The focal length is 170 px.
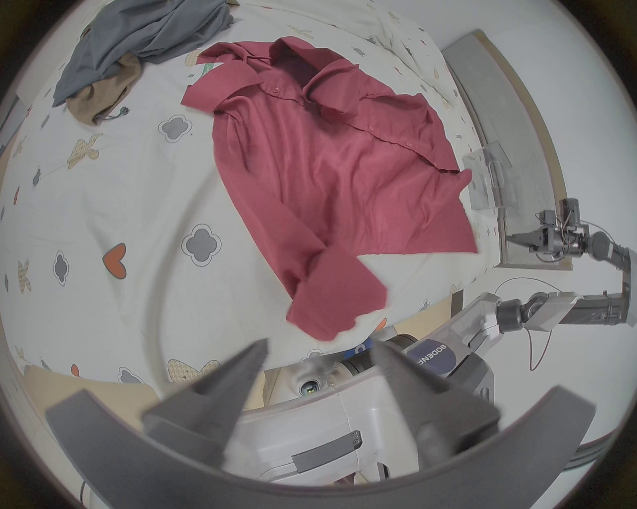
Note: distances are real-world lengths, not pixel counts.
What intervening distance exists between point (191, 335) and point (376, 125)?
0.464 meters

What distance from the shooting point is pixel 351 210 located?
23.9cm

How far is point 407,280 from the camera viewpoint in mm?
315

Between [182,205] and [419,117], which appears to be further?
[419,117]

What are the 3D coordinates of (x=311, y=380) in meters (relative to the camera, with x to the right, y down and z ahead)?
(-0.016, 0.293, 0.348)

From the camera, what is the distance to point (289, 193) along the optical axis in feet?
0.689

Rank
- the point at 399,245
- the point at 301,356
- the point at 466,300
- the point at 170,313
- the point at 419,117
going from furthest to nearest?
the point at 466,300 > the point at 419,117 > the point at 399,245 > the point at 301,356 > the point at 170,313

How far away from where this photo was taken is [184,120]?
0.159m

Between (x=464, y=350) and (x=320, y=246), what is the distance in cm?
28.6

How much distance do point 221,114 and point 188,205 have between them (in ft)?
0.455

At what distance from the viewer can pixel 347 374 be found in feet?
0.866

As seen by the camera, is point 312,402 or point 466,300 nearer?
point 312,402

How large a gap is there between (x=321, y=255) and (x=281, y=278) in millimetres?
56

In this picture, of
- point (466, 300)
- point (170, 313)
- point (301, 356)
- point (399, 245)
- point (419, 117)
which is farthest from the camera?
point (466, 300)

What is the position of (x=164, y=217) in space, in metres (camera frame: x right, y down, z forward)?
(-0.182, -0.044, 0.159)

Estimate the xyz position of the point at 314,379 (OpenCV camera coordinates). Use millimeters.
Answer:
(-10, 292, 350)

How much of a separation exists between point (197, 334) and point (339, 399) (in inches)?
7.64

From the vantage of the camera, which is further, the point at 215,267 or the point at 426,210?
the point at 426,210

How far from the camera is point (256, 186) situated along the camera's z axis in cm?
18.5

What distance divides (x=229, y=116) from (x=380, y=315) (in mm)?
396

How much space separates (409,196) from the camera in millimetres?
302

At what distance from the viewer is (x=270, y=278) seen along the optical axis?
213 mm

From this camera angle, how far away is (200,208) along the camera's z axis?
0.177 meters
